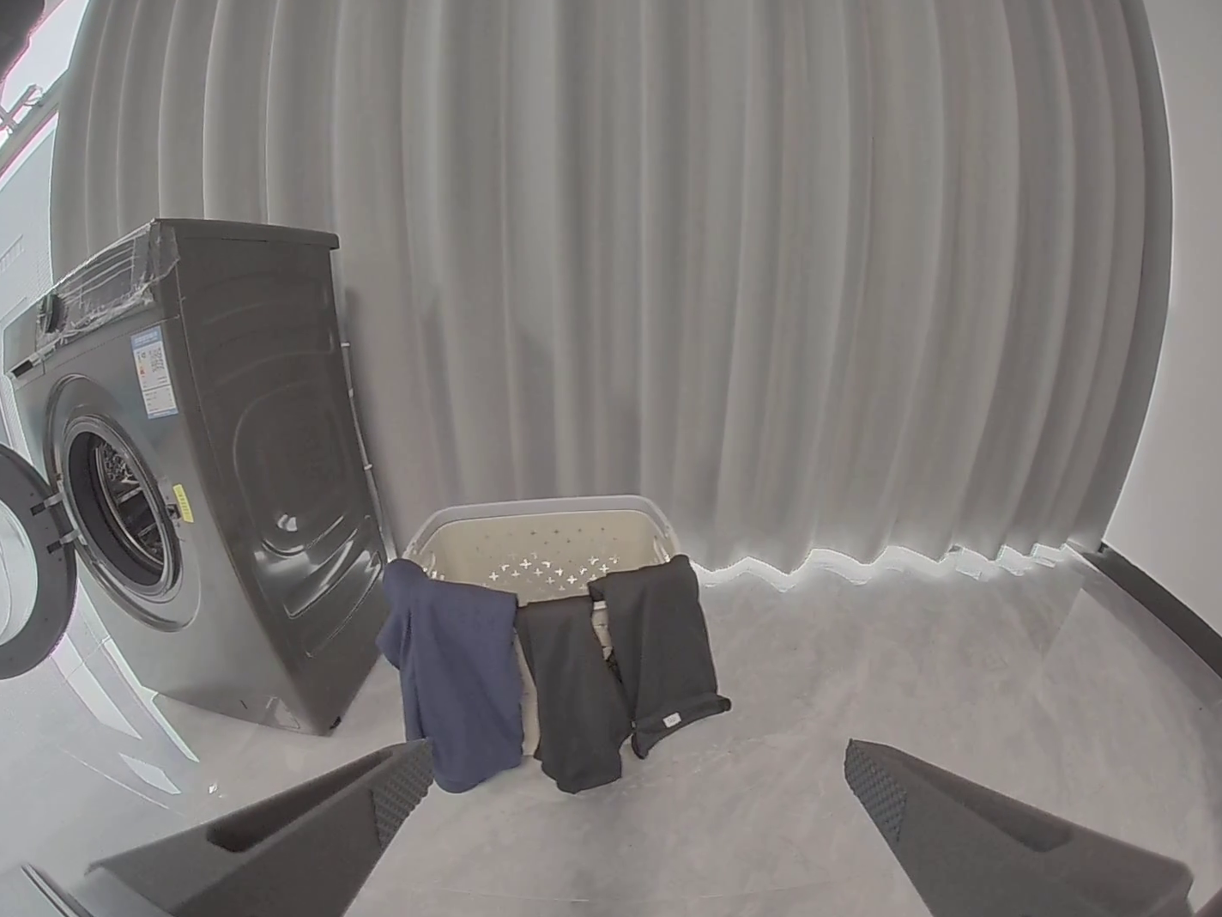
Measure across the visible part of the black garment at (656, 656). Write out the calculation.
Physical size ≈ 12.5 cm
Edge pixels: (618, 667), (709, 642)
Size in the image = √((709 − 618)² + (667 − 642)²) = 94 px
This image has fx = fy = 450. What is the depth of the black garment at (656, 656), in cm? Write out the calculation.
Depth = focal length × physical size / size in the image = 450 × 12.5 / 94 = 59.8 cm
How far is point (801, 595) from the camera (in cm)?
108.6
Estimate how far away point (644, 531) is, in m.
0.757
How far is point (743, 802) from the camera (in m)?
0.608
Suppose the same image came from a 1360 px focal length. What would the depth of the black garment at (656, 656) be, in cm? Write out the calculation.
Depth = focal length × physical size / size in the image = 1360 × 12.5 / 94 = 180.9 cm
